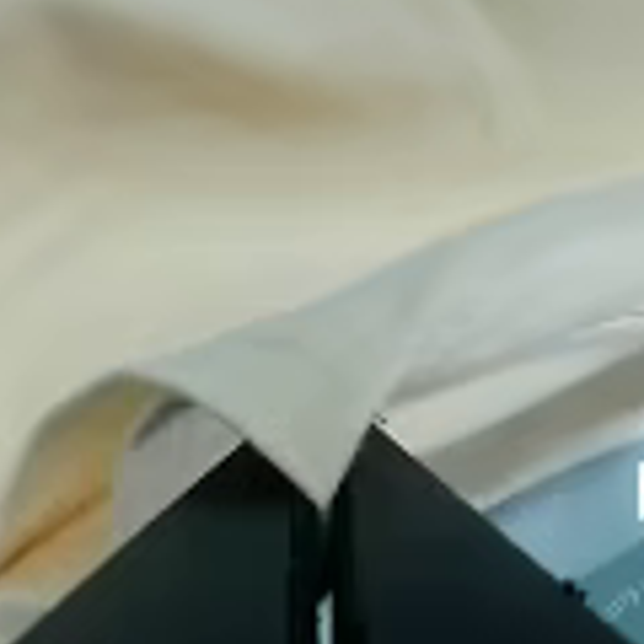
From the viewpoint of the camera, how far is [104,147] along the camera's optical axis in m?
0.273

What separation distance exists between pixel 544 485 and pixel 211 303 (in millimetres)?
164

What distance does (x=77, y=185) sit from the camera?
10.57 inches

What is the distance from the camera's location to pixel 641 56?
416 millimetres

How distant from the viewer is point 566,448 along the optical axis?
1.366ft

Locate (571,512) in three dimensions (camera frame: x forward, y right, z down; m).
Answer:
(0.427, 0.082, 0.063)

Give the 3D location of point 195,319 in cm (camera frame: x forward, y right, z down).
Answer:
(28.7, -2.8, -0.1)

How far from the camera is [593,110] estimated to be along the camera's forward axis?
0.403m

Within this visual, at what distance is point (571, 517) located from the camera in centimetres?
42.8

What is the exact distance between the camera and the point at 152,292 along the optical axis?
0.920 ft

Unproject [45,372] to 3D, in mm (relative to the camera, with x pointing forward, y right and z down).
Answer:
(259, -55, 10)

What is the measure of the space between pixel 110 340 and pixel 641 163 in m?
0.224

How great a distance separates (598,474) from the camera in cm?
43.7

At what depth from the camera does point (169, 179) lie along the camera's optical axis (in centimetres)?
28.7
